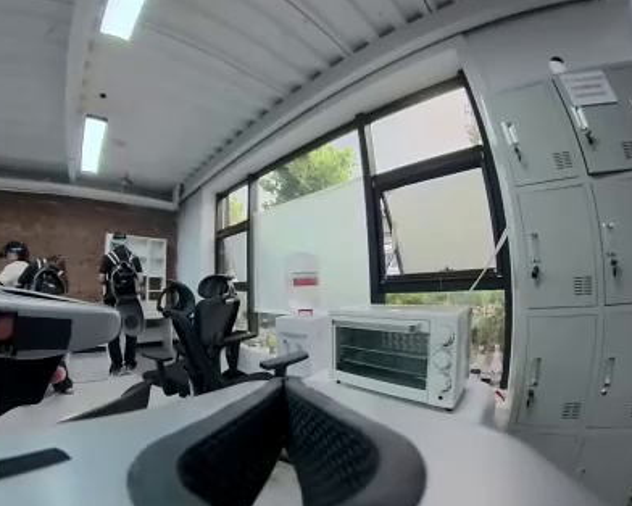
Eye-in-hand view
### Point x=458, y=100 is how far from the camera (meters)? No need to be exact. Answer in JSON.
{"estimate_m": 1.6}

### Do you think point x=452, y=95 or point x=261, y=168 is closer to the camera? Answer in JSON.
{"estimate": "point x=452, y=95"}

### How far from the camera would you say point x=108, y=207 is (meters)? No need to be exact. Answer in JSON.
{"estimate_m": 3.1}

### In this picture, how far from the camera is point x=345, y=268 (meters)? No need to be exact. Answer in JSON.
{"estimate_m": 2.1}

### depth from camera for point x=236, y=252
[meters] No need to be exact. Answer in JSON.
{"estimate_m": 3.3}

